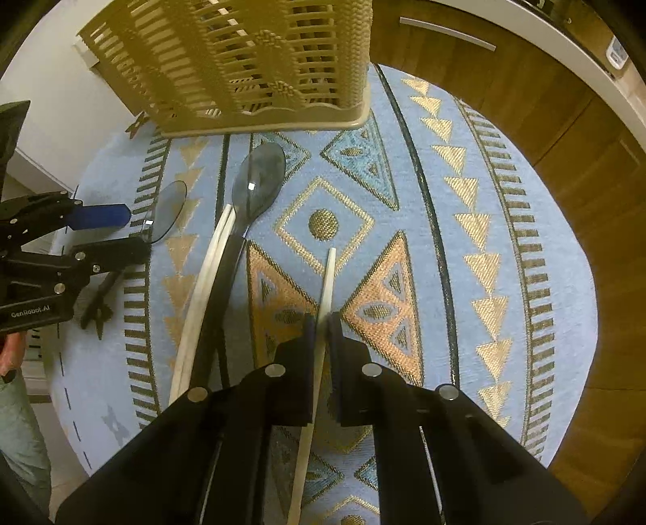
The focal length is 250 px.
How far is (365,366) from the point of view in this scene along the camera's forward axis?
8.2cm

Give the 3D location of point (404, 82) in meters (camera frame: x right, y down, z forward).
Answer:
(0.072, -0.159, 0.167)

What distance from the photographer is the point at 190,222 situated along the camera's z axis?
0.15 metres

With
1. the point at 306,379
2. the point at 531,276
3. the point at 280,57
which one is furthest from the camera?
the point at 531,276

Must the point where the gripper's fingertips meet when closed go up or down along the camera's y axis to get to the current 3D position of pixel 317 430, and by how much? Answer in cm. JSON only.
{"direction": "down", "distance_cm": 5.7}

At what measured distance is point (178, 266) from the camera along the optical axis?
145 millimetres

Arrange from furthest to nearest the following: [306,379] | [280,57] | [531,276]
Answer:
[531,276], [280,57], [306,379]

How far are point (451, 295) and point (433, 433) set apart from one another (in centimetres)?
8.8

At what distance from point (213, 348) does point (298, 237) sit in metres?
0.08

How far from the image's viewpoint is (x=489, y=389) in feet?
0.37

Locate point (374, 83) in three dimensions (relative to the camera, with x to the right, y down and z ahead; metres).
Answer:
(0.045, -0.154, 0.168)

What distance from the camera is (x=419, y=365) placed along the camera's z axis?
12.1 centimetres

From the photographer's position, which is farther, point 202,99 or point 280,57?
point 202,99

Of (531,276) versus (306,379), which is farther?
(531,276)

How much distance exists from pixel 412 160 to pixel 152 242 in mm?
192

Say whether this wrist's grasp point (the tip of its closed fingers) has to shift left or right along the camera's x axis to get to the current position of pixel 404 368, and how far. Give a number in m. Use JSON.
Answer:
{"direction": "right", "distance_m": 0.044}

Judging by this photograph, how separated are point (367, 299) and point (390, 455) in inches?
3.56

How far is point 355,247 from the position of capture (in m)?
0.14

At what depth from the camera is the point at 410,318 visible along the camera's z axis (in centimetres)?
12.7

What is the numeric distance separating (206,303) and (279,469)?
4.46 inches

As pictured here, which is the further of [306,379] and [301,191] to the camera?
[301,191]

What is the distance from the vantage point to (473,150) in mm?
147

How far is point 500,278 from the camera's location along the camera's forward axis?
4.99 inches

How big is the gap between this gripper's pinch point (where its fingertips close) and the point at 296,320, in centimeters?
1.6

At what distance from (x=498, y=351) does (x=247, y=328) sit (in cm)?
15.2

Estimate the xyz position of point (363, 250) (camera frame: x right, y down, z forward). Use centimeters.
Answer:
(2.3, -0.7, 13.8)

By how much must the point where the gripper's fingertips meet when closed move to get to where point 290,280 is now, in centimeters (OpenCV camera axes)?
(-1.8, -2.7, 0.8)
